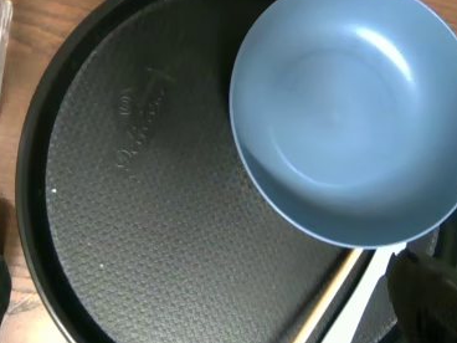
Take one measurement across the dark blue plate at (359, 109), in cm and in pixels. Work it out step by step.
Actual span ≈ 19.9 cm
Opposite edges: (260, 16), (453, 210)
Span in pixels = √((453 − 260)² + (210 − 16)²) = 274 px
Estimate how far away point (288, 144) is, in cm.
33.0
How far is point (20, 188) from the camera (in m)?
0.285
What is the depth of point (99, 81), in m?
0.318
